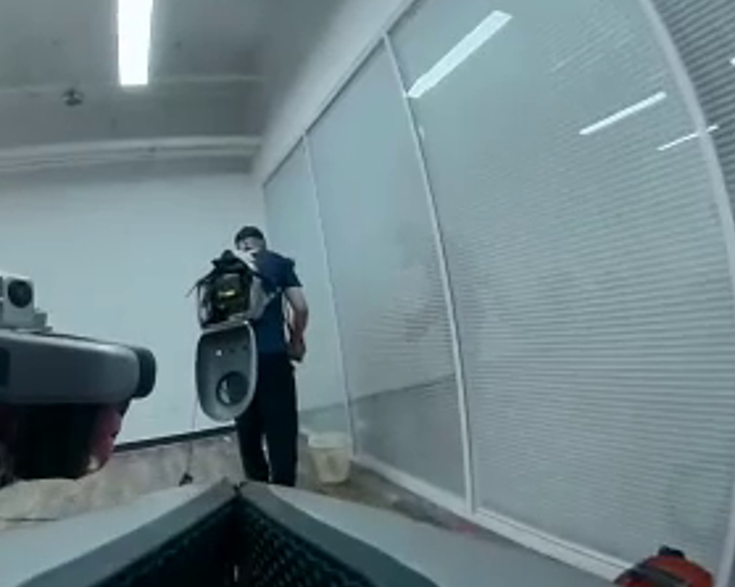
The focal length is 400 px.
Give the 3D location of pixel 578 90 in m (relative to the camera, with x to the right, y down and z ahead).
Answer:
(0.692, -0.618, 1.179)

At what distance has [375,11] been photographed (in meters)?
1.811

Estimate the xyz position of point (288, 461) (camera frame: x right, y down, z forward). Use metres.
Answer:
(-0.377, 0.885, 1.939)

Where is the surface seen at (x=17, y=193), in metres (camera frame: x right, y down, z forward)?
(-2.984, -0.931, 2.482)

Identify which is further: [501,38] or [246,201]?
[246,201]

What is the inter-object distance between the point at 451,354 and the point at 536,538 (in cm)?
84.2

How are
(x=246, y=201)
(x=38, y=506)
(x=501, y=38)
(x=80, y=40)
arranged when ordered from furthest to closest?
(x=246, y=201) > (x=80, y=40) > (x=38, y=506) > (x=501, y=38)

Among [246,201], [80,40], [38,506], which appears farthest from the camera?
[246,201]

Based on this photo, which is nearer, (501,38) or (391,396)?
(501,38)

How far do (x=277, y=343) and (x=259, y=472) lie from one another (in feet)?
2.537

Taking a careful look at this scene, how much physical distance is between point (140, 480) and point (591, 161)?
9.553 ft

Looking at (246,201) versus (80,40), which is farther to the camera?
(246,201)

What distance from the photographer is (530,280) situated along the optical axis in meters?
1.459

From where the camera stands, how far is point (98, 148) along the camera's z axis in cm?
254.2

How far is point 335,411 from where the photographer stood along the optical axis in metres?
2.764

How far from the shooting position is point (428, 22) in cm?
159.3

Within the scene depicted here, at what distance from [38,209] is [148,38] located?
1.926 m

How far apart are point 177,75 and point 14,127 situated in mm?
1553

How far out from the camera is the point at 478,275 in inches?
64.97

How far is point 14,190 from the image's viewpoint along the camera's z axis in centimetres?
247.0

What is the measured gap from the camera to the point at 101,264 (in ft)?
9.298

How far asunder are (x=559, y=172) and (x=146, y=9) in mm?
2117

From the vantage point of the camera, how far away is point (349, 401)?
2.599 meters
